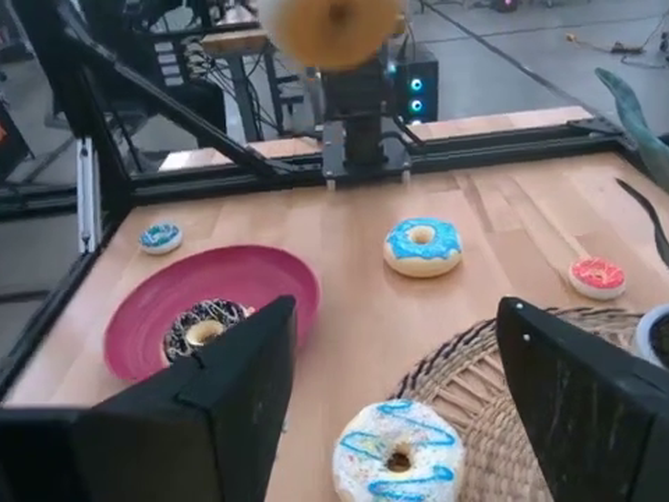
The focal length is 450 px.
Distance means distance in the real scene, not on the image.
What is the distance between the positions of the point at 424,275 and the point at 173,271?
0.891ft

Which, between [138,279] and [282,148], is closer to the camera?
[138,279]

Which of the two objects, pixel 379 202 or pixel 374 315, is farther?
pixel 379 202

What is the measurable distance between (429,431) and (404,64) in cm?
271.4

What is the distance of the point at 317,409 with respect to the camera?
1.169 ft

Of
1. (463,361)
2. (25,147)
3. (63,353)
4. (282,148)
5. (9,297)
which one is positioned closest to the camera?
(463,361)

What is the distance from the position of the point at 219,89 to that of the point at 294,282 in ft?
5.972

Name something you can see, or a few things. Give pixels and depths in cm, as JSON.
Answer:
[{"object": "light-blue iced donut", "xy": [423, 247], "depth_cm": 46.5}, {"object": "cream-white donut", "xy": [393, 446], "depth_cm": 29.1}]

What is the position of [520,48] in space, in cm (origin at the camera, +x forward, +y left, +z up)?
(412.6, -177.0, 192.6)

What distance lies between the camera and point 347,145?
0.636m

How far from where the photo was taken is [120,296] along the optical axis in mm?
513

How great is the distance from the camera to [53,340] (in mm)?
466

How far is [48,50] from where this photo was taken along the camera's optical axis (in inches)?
21.72

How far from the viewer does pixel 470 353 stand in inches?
14.69

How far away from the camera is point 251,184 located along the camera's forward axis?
68.4 cm

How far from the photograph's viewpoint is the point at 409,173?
640 millimetres

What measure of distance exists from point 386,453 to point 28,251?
89.17 inches

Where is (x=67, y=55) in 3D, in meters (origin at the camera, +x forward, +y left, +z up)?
(0.556, 0.324, 0.238)
